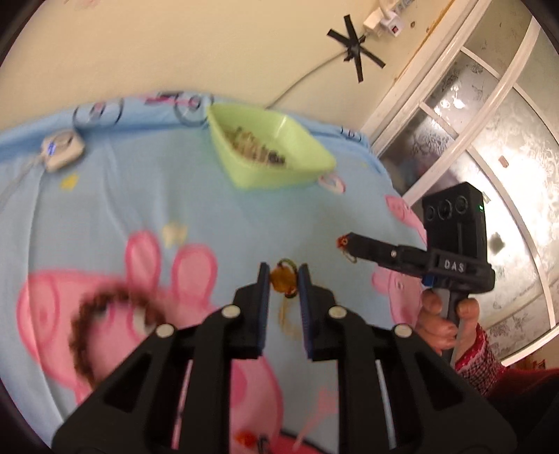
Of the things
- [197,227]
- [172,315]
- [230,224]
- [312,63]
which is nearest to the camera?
[172,315]

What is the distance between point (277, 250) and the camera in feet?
0.775

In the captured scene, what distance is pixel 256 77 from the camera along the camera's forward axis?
32.6 cm

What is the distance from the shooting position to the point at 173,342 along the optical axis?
0.061 meters

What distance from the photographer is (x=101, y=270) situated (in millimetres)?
133

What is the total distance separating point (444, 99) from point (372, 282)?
61.3 centimetres

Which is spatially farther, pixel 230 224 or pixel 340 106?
pixel 340 106

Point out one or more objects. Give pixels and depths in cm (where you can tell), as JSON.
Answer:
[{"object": "green tray", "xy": [266, 154], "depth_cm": 34.7}, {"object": "amber ring", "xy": [282, 279]}, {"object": "brown bead bracelet", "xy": [105, 325]}, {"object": "blue cartoon-pig sheet", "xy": [147, 210], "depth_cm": 19.0}]

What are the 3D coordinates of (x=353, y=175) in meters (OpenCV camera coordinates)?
(0.158, -0.105, 0.453)

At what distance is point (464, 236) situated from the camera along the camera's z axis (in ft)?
0.506

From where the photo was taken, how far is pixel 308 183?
1.096 ft

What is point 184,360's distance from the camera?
0.063 m

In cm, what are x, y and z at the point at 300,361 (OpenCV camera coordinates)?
(1.7, 12.6, 16.6)

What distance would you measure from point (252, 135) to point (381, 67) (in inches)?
16.44

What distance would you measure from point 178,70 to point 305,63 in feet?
0.802

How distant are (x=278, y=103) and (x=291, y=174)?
9.25 inches

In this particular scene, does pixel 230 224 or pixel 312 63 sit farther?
pixel 312 63

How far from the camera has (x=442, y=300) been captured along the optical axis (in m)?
0.160
